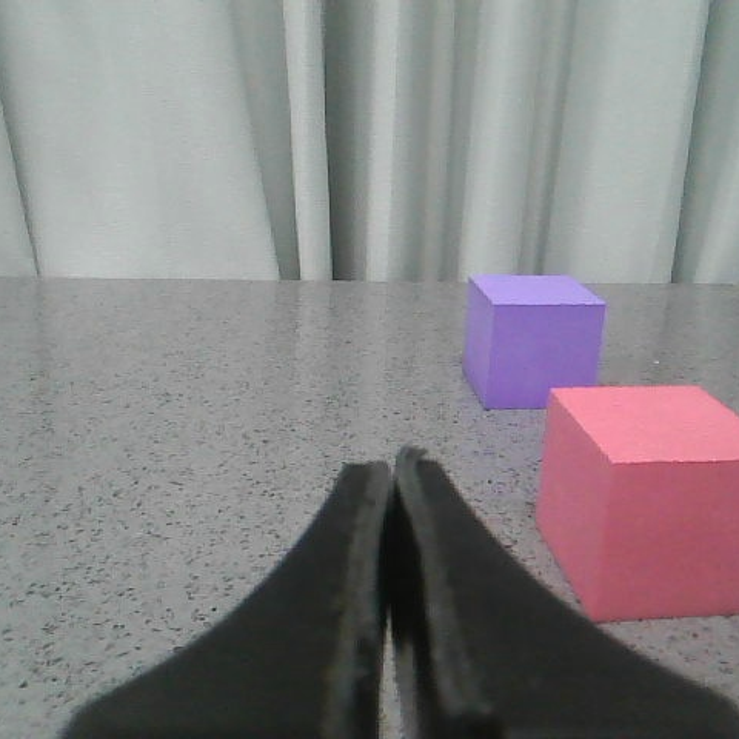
- need width of the purple cube at column 533, row 324
[millimetres] Tell me briefly.
- I'd estimate 77 mm.
- Work out whether the purple cube at column 533, row 324 or the pink-red cube at column 662, row 488 is the more distant one. Tell me briefly.
- The purple cube is the more distant one.
